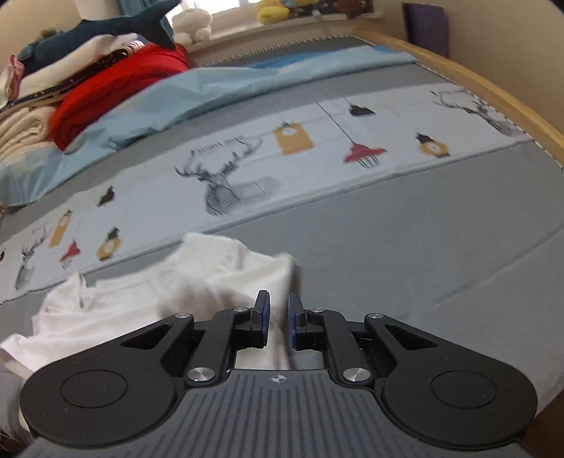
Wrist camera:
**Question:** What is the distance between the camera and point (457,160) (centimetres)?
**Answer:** 36.4 centimetres from the camera.

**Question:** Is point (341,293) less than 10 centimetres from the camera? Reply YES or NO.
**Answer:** NO.

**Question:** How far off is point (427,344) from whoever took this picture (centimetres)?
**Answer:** About 6.8 centimetres.

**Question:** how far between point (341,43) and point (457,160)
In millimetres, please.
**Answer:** Approximately 969 millimetres.

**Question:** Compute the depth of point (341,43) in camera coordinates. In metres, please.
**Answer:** About 0.958 metres from the camera.

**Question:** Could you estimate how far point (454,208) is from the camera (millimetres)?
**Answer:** Close to 309 millimetres.

